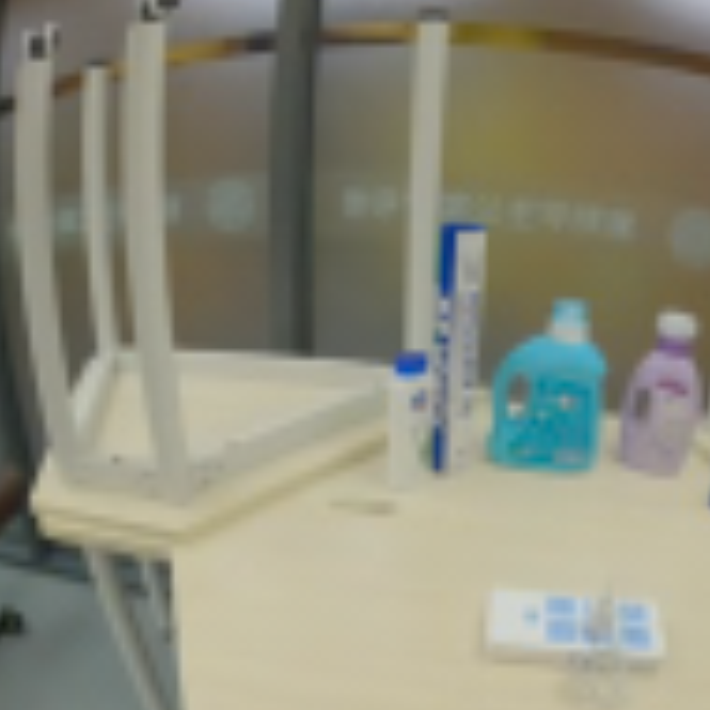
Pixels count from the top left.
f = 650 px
<question>Where in the image can you see a blue bottle? Answer "absent" if you can't see it.</question>
<answer>column 549, row 399</answer>
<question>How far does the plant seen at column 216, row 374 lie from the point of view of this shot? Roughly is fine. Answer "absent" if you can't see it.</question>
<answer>absent</answer>
<question>At which pixel can you see a pink bottle, and how far away, in cm? Answer "absent" if you can't see it.</question>
<answer>column 661, row 392, 97 cm</answer>
<question>Estimate how far from the lens the surface at column 579, row 631 is. Roughly is fine.</question>
<answer>64 cm</answer>
